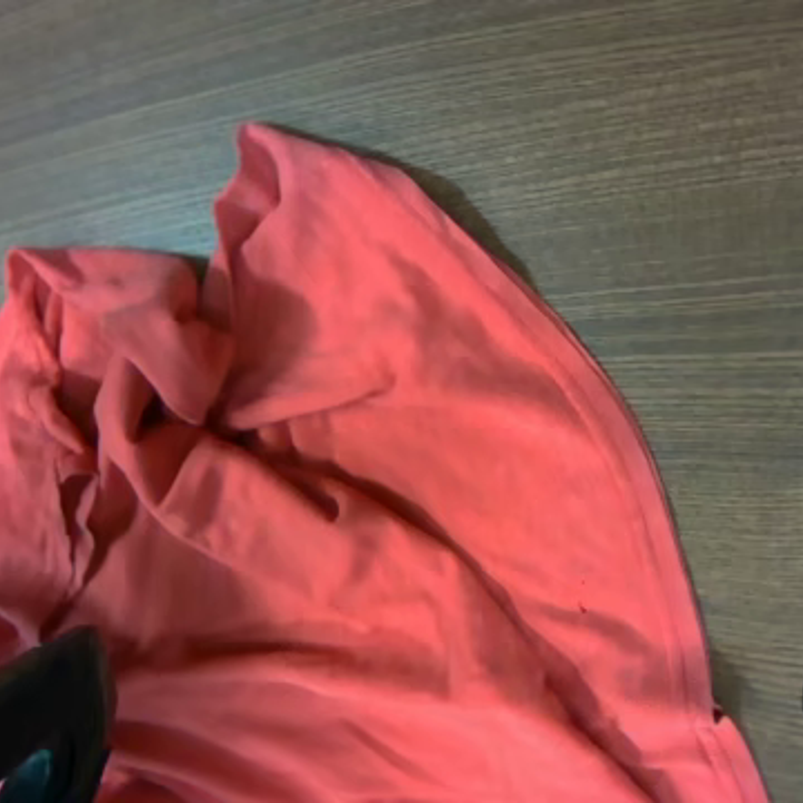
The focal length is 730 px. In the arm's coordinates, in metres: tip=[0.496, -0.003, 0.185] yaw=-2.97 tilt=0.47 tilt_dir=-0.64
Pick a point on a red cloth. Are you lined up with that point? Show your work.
Red cloth: pixel (286, 467)
Where the gripper would land: (646, 446)
Error right in the image ≈ -0.164 m
Error up in the image ≈ -0.019 m
Image right, in the arm's axes = (cos(yaw), sin(yaw)) = (cos(-2.97), sin(-2.97)) = (-0.985, -0.171)
Image up, in the arm's axes = (-sin(yaw), cos(yaw)) = (0.171, -0.985)
Move = error right × image right + error up × image up = -0.164 × (-0.985, -0.171) + (-0.019) × (0.171, -0.985) = (0.158, 0.047) m
Target = tip + move = (0.496, -0.003) + (0.158, 0.047) = (0.654, 0.044) m
Distance to move = √(0.158² + 0.047²) = 0.165 m
Lined up (within 0.02 m)? 0.165 ≥ 0.02, so no
